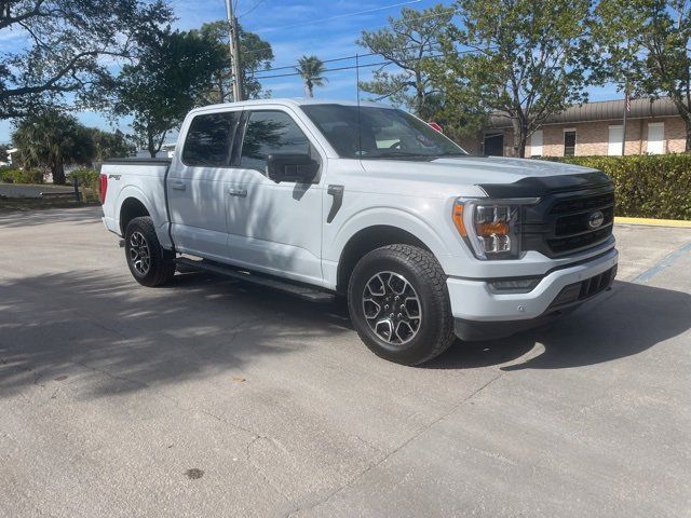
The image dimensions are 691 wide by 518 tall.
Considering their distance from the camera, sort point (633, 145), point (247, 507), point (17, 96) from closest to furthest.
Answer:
point (247, 507) < point (17, 96) < point (633, 145)

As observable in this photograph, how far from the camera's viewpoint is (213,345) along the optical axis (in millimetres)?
4871

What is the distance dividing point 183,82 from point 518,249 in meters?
18.5

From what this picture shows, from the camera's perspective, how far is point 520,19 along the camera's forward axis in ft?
45.7

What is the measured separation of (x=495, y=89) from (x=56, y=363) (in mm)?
13093

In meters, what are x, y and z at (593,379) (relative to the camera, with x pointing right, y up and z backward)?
(1.70, -0.82, -4.07)

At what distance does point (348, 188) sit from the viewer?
447 cm

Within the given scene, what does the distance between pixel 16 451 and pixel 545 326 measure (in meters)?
4.05

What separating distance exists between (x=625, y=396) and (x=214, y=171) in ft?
13.1

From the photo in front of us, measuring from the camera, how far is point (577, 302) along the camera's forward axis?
13.5 feet

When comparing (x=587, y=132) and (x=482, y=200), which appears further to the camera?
(x=587, y=132)

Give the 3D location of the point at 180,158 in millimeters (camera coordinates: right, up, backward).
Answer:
(-1739, 1066, -6281)

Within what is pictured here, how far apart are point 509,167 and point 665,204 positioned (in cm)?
903

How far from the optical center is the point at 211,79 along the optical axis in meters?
21.6

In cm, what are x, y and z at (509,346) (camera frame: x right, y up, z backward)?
(131, -70, -476)

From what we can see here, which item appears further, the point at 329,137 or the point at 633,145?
the point at 633,145

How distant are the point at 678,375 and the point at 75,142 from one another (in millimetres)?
44181

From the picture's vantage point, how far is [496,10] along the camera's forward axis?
46.0 ft

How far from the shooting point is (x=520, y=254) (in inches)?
151

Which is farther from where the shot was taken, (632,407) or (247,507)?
(632,407)

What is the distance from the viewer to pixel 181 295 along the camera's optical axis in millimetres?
6594

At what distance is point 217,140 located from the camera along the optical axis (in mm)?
5852

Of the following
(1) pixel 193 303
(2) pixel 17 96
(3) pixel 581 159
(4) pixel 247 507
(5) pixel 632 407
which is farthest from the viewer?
(2) pixel 17 96
